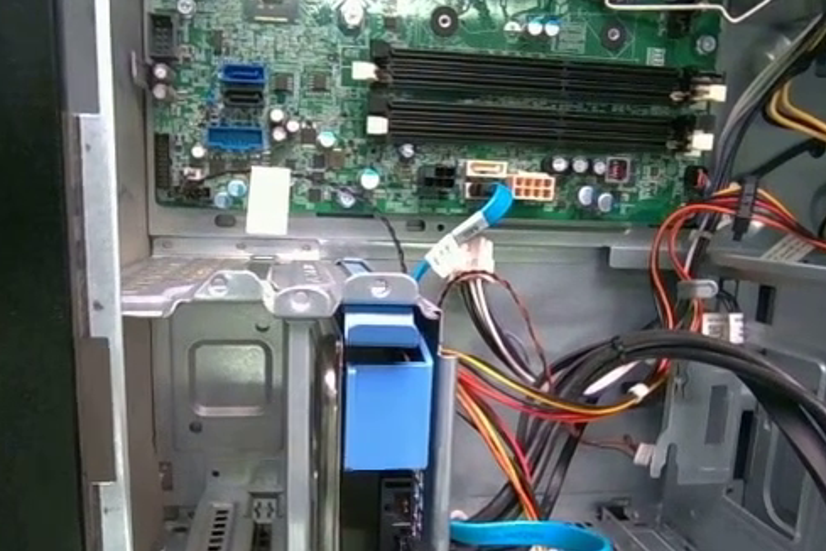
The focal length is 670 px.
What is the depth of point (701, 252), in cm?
30.1
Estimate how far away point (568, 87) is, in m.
0.292
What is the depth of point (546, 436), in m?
0.277
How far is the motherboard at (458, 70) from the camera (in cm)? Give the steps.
Actual span ~ 24.8 cm
Edge pixels: (147, 70), (713, 70)
Span in the image = 713 - 147 = 566 px
Distance = focal length * actual span / span in the image = 670 * 24.8 / 566 = 29.4 cm
